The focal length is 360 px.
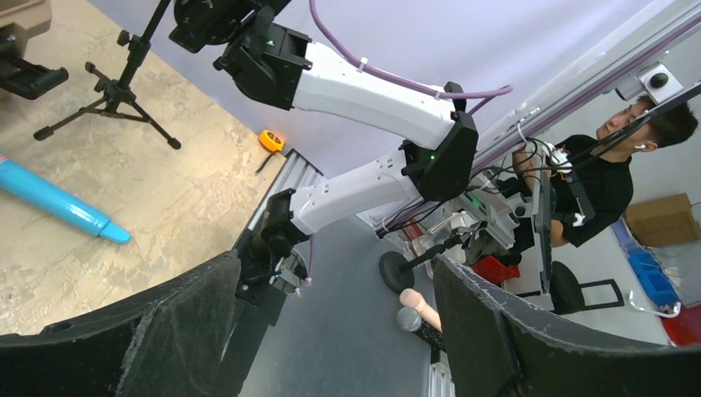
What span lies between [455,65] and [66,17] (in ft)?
2.40

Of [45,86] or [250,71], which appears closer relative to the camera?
[250,71]

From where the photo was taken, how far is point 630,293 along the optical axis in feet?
7.05

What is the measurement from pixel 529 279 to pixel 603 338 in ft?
9.52

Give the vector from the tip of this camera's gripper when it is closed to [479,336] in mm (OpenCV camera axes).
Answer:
(40, 11, -55)

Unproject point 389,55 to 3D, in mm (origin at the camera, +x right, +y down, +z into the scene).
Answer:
(67, -289, 703)

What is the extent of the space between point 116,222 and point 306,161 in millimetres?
448

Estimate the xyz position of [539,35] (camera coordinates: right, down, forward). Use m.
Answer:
(0.344, -0.312, 0.660)

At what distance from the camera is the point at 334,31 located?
68.1 cm

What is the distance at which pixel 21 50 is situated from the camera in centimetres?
41.5

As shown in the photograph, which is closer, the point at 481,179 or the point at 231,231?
the point at 231,231

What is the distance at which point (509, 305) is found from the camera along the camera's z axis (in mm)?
90

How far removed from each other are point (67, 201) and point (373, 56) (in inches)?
22.05

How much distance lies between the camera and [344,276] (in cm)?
76.0

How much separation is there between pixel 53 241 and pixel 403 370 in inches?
25.24

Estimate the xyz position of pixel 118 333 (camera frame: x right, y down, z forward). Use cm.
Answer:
(-4.8, 2.7, 7.1)

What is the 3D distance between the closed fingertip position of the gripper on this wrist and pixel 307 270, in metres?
0.57

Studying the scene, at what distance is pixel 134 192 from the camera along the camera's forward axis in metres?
0.56

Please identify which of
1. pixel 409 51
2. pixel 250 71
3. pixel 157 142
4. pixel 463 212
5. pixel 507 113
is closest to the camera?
pixel 250 71

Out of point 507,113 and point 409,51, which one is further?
point 507,113

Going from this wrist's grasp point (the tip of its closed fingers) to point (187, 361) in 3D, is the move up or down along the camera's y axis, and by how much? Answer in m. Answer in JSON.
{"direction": "down", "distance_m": 0.021}

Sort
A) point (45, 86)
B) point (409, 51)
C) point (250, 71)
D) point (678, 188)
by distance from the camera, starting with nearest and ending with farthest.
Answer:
point (250, 71) → point (45, 86) → point (409, 51) → point (678, 188)

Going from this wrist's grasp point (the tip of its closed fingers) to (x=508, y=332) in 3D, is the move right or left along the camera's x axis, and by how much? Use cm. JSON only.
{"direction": "right", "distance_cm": 4.1}

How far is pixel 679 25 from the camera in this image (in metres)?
0.54

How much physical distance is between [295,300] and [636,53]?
0.71m

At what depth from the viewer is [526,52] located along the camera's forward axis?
680 mm

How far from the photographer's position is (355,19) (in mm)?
664
